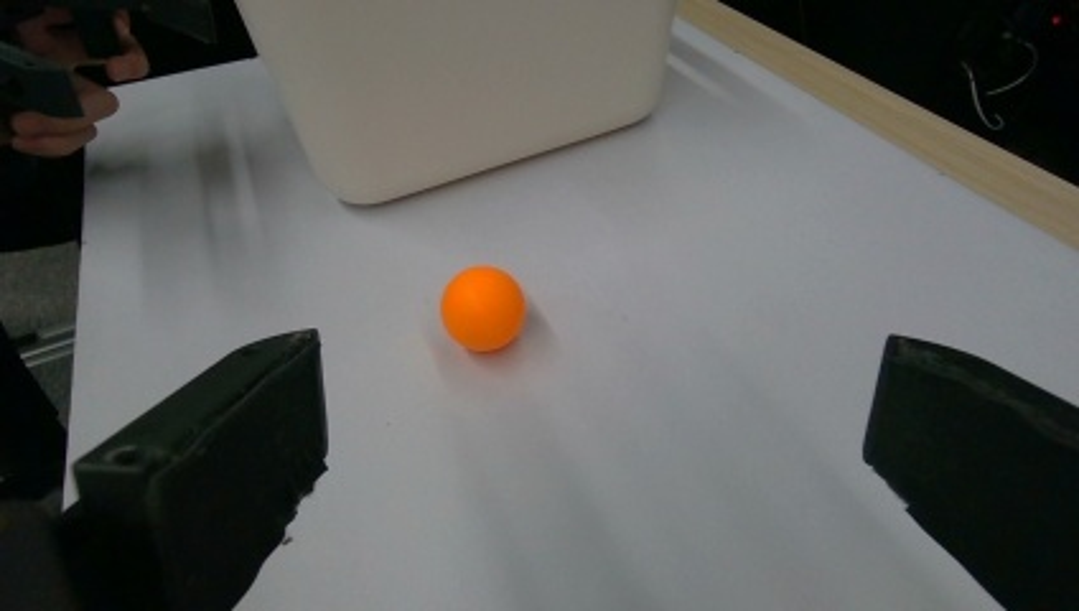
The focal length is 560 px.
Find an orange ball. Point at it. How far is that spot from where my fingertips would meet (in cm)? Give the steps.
Where the fingertips would meet: pixel (582, 337), depth ≈ 11.2 cm
Orange ball: pixel (484, 309), depth ≈ 24.7 cm
Forward = object depth − fingertip depth = 24.7 − 11.2 = 13.5 cm
Right of the fingertips ≈ -3.3 cm
Down from the fingertips ≈ -0.5 cm
Total distance = √(forward² + right² + down²) = √(13.5² + (-3.3)² + (-0.5)²) = 13.9 cm
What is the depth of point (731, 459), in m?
0.228
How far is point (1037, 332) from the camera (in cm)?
26.1
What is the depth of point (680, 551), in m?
0.205
